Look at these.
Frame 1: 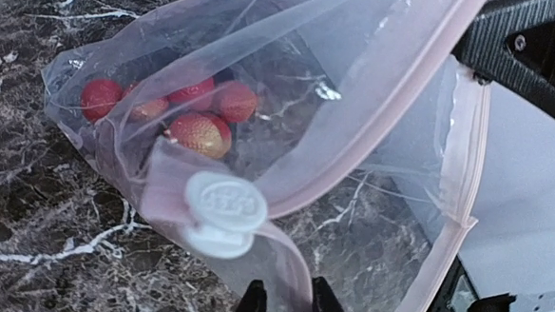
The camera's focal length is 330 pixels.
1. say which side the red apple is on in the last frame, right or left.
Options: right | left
left
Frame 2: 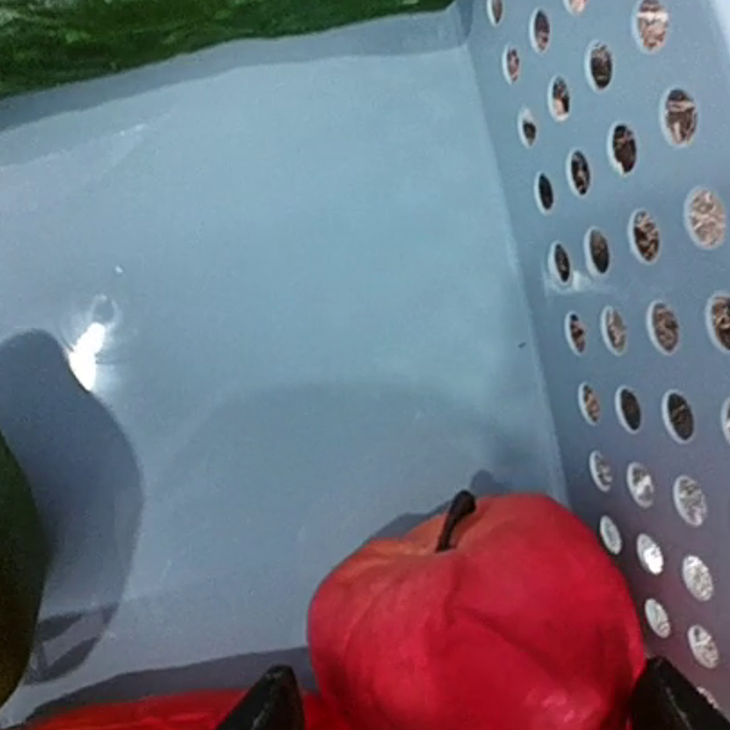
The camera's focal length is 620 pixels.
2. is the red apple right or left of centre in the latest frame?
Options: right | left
right
